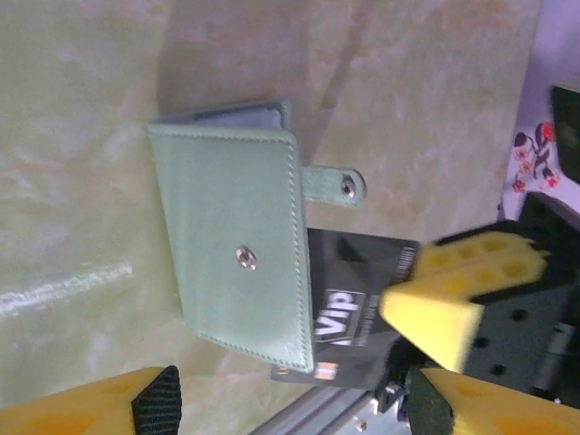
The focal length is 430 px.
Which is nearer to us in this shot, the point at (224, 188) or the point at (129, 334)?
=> point at (224, 188)
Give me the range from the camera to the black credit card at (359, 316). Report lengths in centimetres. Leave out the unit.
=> 18.5
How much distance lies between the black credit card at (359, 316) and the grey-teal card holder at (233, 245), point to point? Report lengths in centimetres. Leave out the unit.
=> 6.3
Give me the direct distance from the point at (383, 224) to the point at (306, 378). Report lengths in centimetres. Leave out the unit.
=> 19.4
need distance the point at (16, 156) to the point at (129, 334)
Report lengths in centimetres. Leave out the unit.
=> 9.5
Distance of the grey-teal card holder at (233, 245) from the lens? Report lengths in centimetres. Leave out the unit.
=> 17.4
